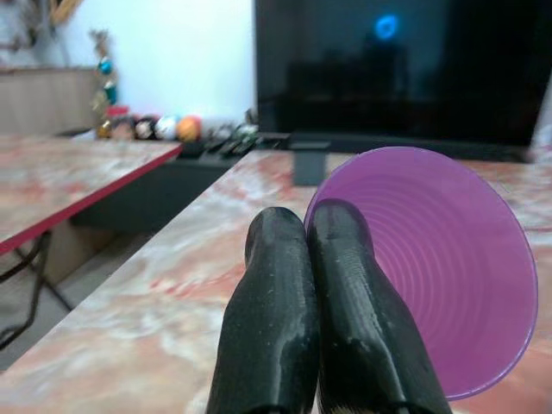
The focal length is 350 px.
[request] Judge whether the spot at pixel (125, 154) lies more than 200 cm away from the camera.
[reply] No.
